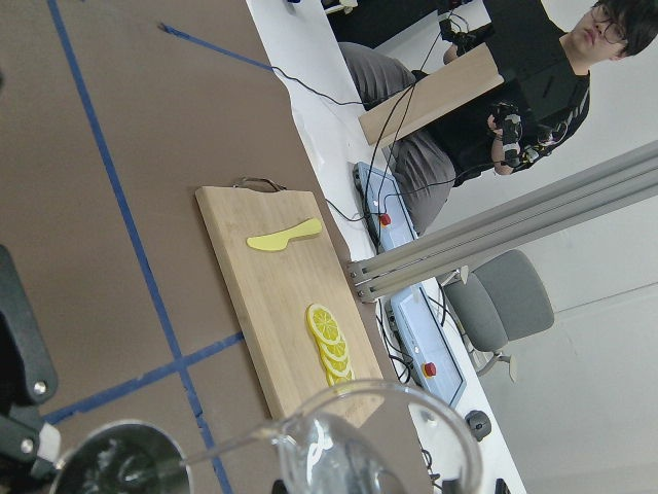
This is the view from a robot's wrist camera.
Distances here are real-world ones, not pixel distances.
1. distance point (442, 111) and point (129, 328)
114 centimeters
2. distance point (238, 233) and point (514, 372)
201 centimeters
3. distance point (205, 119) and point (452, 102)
88 centimeters
